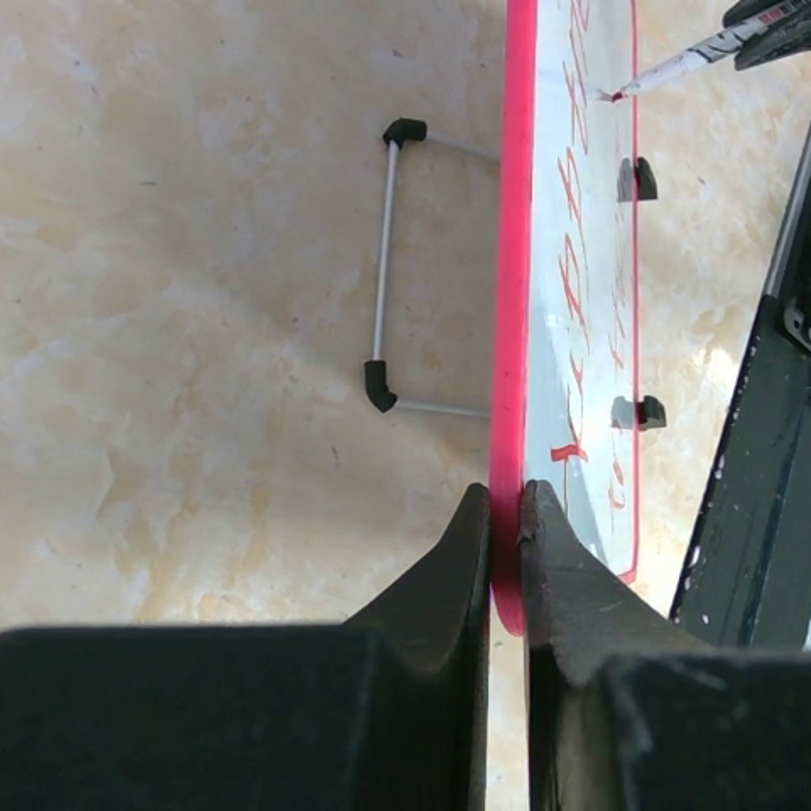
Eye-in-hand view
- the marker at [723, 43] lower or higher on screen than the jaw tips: Higher.
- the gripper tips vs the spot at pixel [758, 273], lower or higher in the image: Lower.
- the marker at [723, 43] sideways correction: 8.8 cm right.
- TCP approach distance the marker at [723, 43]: 22.7 cm.
